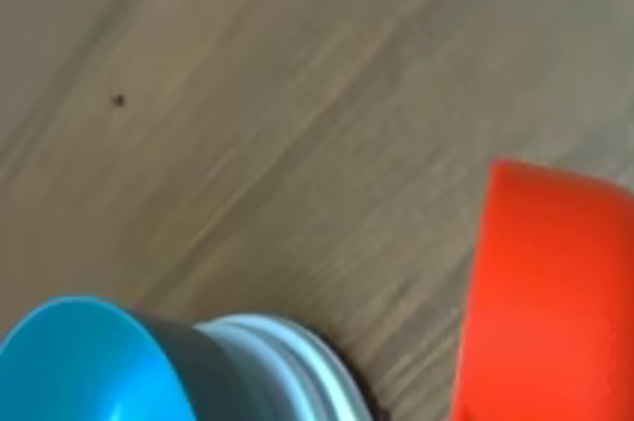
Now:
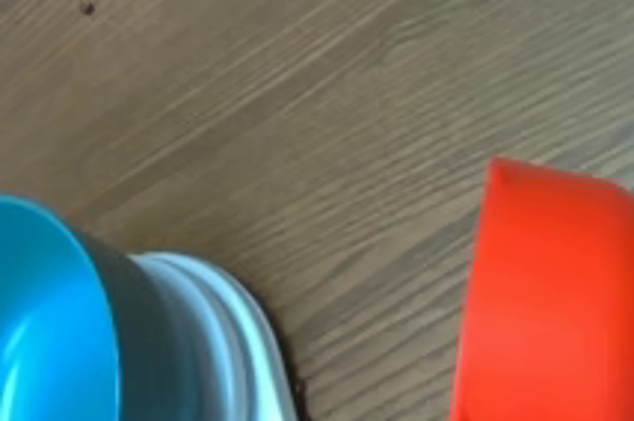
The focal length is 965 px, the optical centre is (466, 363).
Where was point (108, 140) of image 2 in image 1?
[161, 221]
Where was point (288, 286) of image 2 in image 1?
[354, 322]
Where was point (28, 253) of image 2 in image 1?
[101, 345]
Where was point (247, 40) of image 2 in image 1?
[267, 94]
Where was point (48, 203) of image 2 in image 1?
[120, 292]
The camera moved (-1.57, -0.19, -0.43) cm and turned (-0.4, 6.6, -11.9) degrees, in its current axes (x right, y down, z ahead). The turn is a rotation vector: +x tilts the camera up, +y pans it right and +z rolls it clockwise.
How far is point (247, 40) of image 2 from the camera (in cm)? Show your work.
Match in image 1: (267, 94)
Lens distortion: small
Without the rotation = (267, 94) rotated by (0.4, -6.6, 11.9) degrees = (211, 31)
Shift in x = 211 − 247 = -36 px
Pixels from centre = 211 − 466 = -255 px
Depth = (focal length × move right − pixels from centre × move ahead) / shift = (965 × (-1.57) − (-255) × (-0.43)) / (-36) = (-1515.05 − 109.65) / (-36) = -1624.7 / (-36) = 45.1 cm
